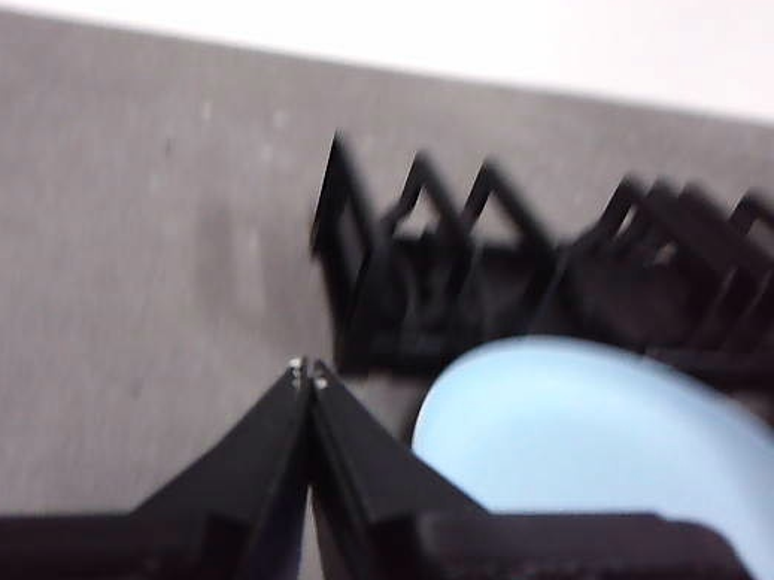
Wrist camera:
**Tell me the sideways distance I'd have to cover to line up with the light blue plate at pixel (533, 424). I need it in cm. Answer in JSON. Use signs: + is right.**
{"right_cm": 11.4}

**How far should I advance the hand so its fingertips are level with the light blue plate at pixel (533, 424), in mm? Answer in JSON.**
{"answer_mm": 177}

